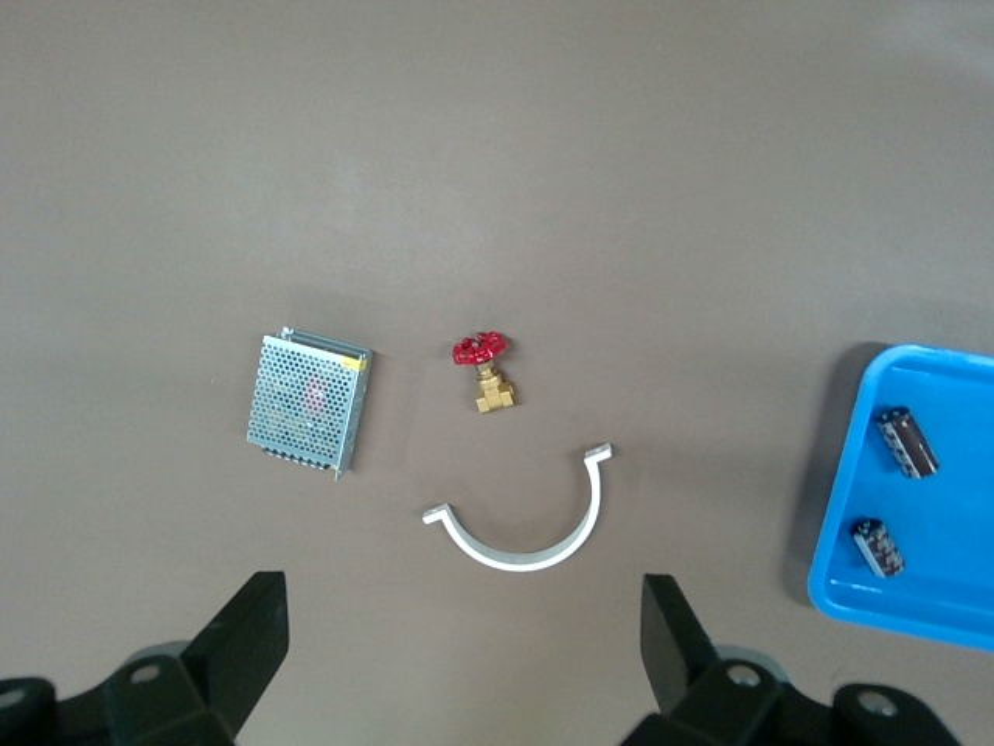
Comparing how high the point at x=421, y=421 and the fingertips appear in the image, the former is higher.
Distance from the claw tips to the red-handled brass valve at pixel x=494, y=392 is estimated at 41.1 cm.
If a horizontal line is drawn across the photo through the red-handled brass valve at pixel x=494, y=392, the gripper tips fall below it.
